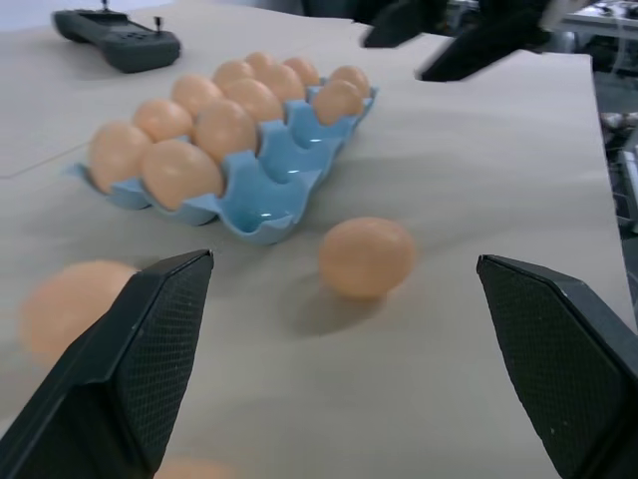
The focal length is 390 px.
Operator: In this picture, how far from the camera is the tan egg at <366, 253>? A rough figure will do.
Robot: 7 in.
Operator: how wide is the tan egg at <366, 253>, more than 4 in?
Robot: No.
Operator: What depth would a depth sensor at the camera report for the egg carton at <271, 185>? A rough figure will do.
Robot: 9 in.
